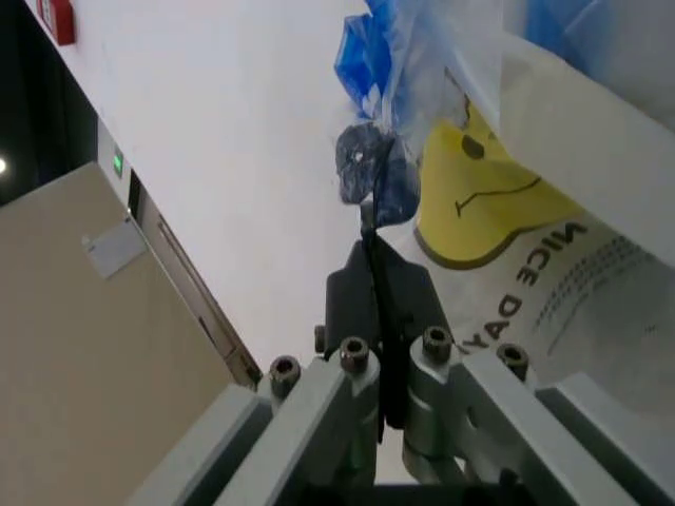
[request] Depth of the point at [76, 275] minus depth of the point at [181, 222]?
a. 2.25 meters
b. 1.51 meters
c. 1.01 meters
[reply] c
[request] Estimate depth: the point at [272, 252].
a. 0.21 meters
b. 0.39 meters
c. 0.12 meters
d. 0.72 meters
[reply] d
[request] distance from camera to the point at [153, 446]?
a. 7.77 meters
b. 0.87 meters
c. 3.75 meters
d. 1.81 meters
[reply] d
